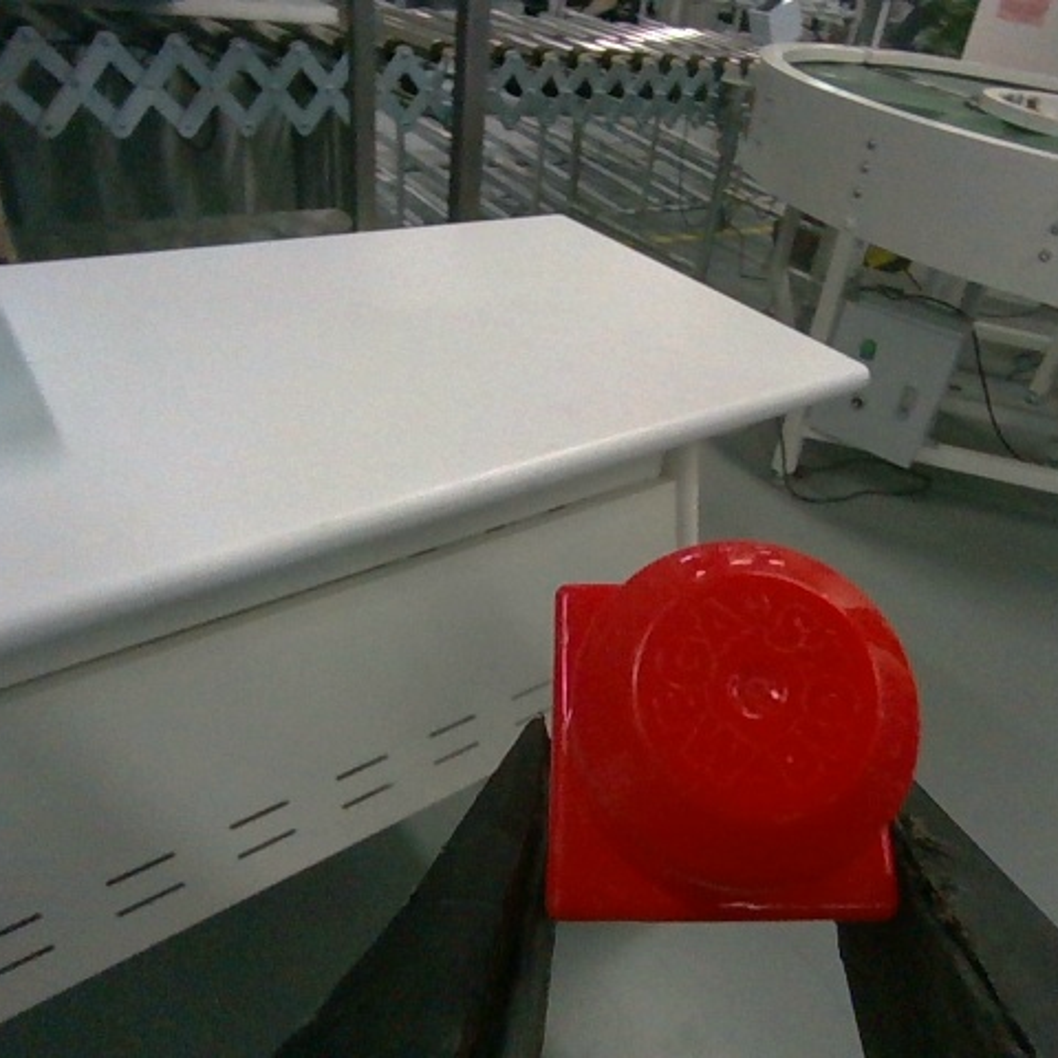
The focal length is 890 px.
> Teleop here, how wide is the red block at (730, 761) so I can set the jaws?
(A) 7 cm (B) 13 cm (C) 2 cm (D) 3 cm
D
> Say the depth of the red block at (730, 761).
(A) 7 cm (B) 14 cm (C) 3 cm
A
